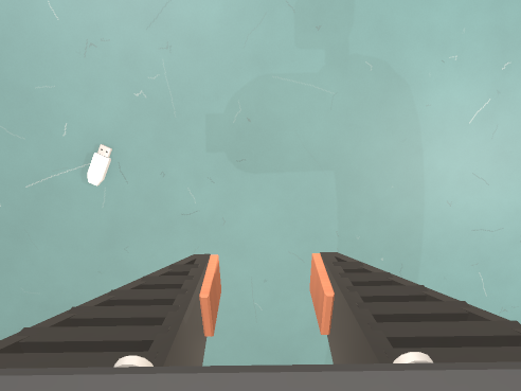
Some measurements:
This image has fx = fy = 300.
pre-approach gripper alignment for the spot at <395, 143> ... Right by 10.1cm; up by 0.9cm
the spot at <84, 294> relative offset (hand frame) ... Left by 13.9cm; down by 9.9cm; forward by 11.5cm
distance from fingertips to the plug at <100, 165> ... 17.5cm
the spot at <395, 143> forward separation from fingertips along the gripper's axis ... 15.5cm
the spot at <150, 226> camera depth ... 22.8cm
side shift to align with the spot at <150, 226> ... Left by 8.4cm
